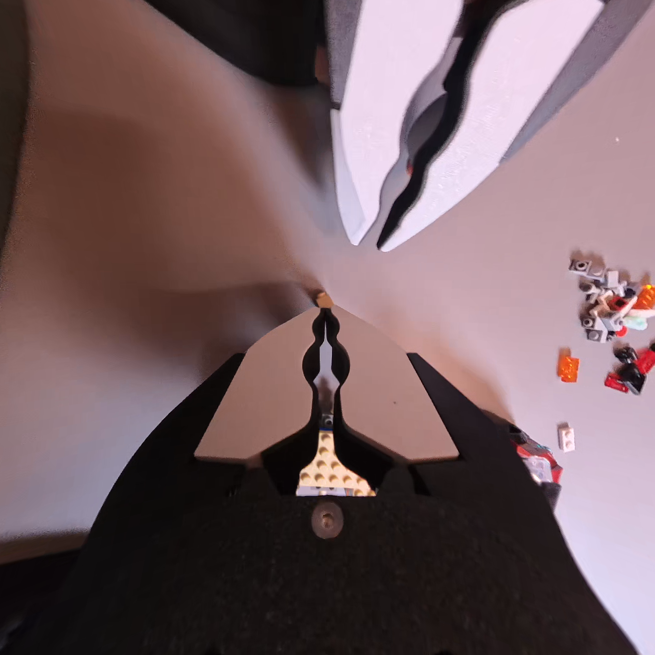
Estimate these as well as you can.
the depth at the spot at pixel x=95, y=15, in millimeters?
129 millimeters
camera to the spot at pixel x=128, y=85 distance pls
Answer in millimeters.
135 millimeters
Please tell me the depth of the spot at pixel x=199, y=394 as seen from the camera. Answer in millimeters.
80 millimeters
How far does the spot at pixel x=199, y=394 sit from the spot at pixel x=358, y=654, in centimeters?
6.5 centimeters
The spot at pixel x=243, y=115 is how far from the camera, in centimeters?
14.2 centimeters
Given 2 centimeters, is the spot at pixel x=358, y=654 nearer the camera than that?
Nope
